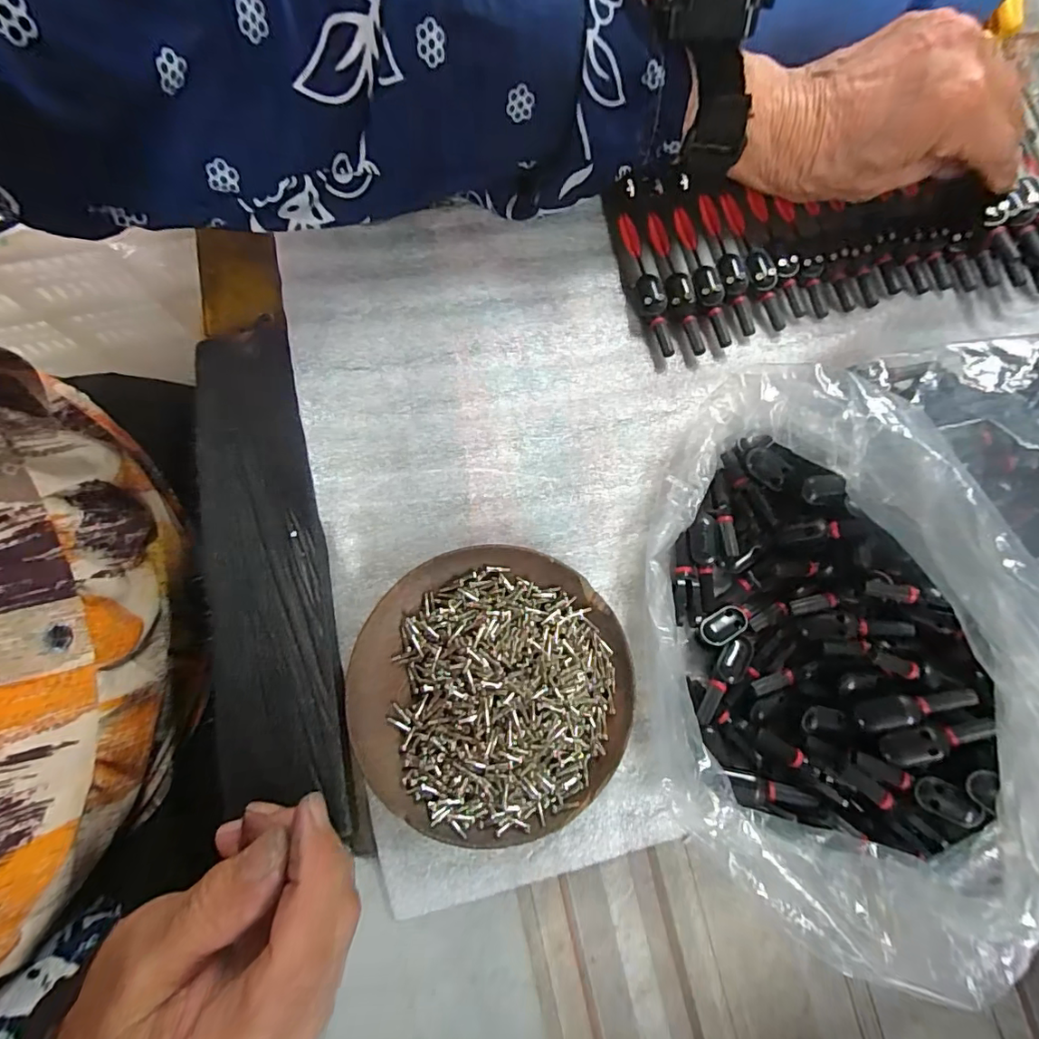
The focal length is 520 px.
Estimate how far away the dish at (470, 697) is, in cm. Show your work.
Edges: (488, 545), (488, 849)
Real span ~ 12.6 cm
Span in pixels = 849 - 545 = 304 px
Distance = focal length * real span / span in pixels = 520 * 12.6 / 304 = 21.6 cm
